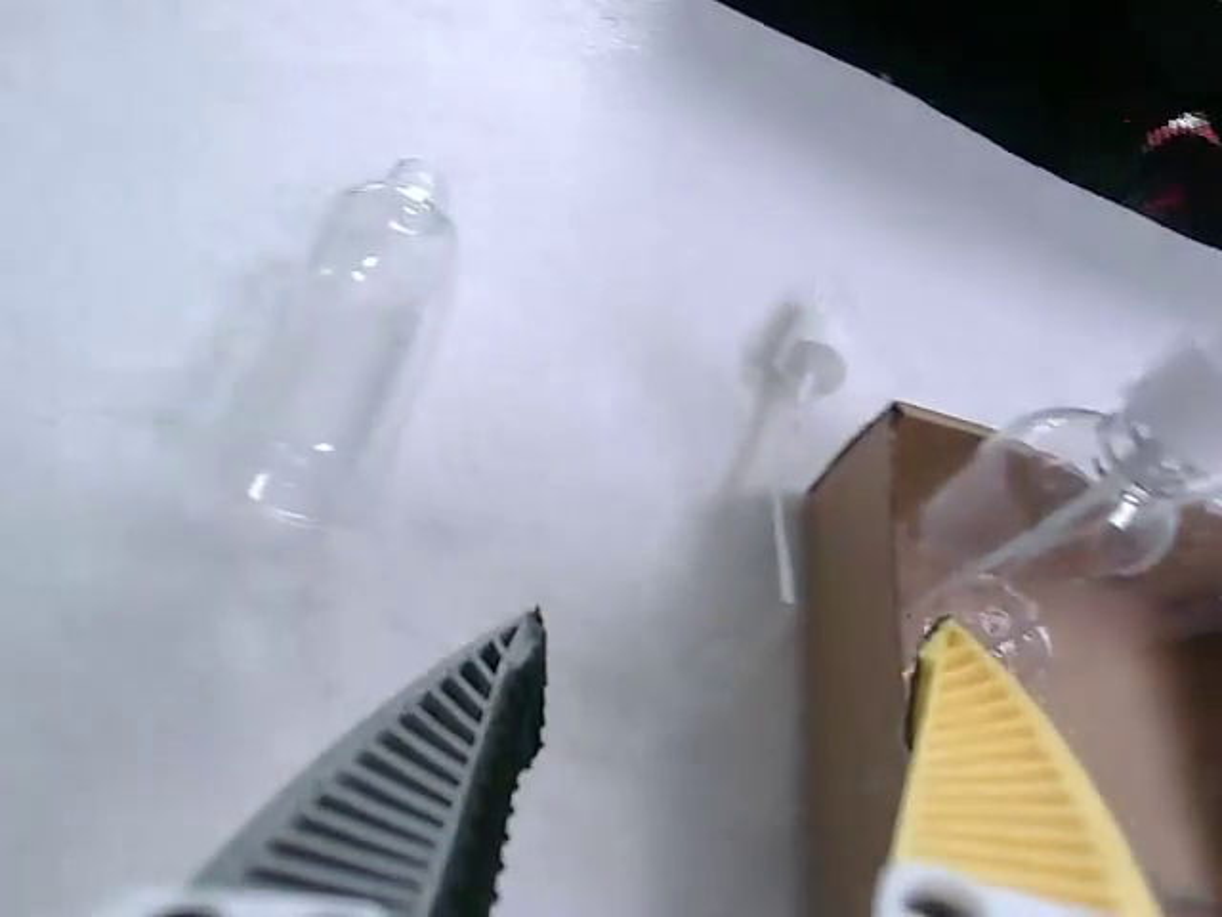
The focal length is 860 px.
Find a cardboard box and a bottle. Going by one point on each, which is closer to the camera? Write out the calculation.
Cardboard box: at (1135, 673), depth ≈ 27.8 cm
Bottle: at (346, 344), depth ≈ 25.3 cm
Depths: 25.3 < 27.8
Closer to the camera: bottle
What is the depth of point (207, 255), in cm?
25.4
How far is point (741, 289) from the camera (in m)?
0.32
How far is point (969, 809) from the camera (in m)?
0.09
